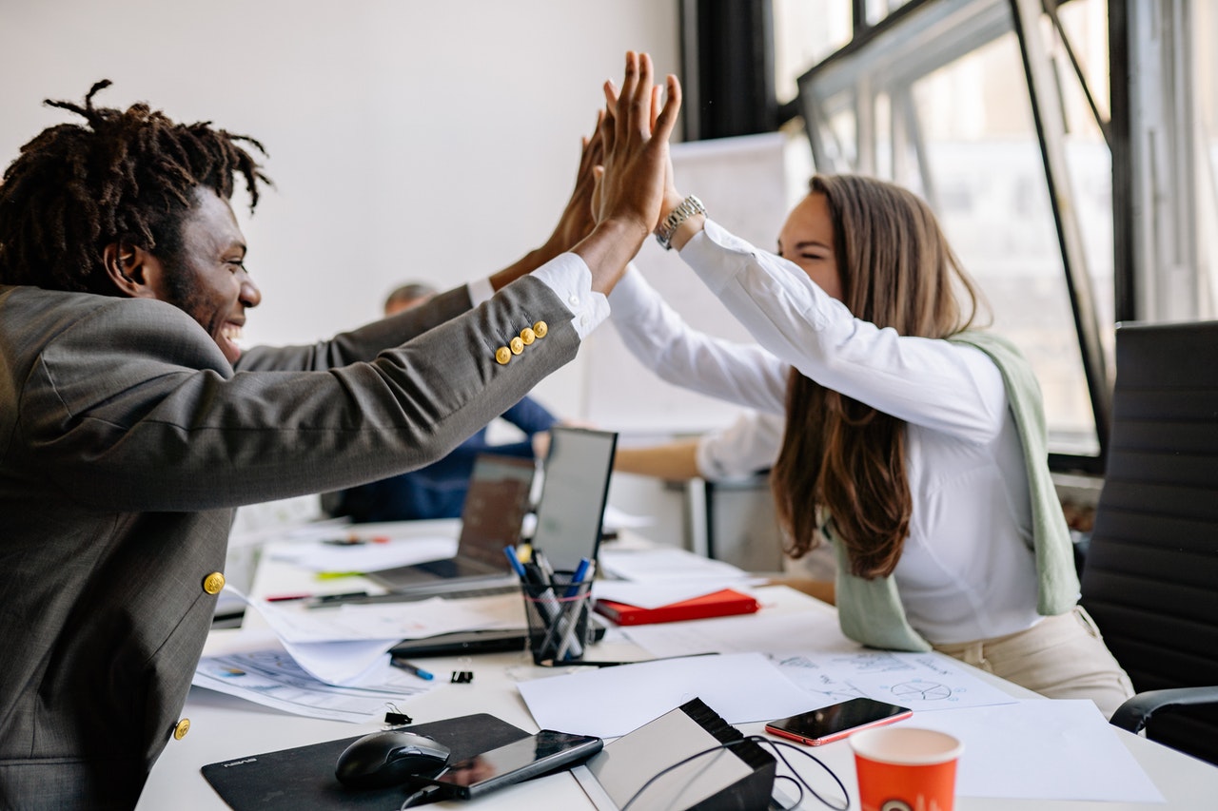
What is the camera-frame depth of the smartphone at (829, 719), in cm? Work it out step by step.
Opposite edges: (765, 729), (911, 711)
Actual size across the line of sight ≈ 15.0 cm
Size in the image = √((911 − 765)² + (729 − 711)²) = 147 px
Focal length ≈ 960 px
Depth = focal length × actual size ÷ size in the image = 960 × 15.0 ÷ 147 = 98.0 cm
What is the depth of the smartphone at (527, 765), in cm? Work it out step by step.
Opposite edges: (439, 791), (596, 737)
Actual size across the line of sight ≈ 15.1 cm
Size in the image = √((596 − 439)² + (791 − 737)²) = 166 px
Depth = focal length × actual size ÷ size in the image = 960 × 15.1 ÷ 166 = 87.3 cm
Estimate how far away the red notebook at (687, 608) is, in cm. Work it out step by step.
Opposite edges: (597, 612), (757, 601)
Actual size across the line of sight ≈ 25.3 cm
Size in the image = √((757 − 597)² + (612 − 601)²) = 160 px
Depth = focal length × actual size ÷ size in the image = 960 × 25.3 ÷ 160 = 151.8 cm
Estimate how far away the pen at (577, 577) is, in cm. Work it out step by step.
Opposite edges: (588, 559), (568, 596)
Actual size across the line of sight ≈ 5.7 cm
Size in the image = √((588 − 568)² + (596 − 559)²) = 42 px
Depth = focal length × actual size ÷ size in the image = 960 × 5.7 ÷ 42 = 130.3 cm
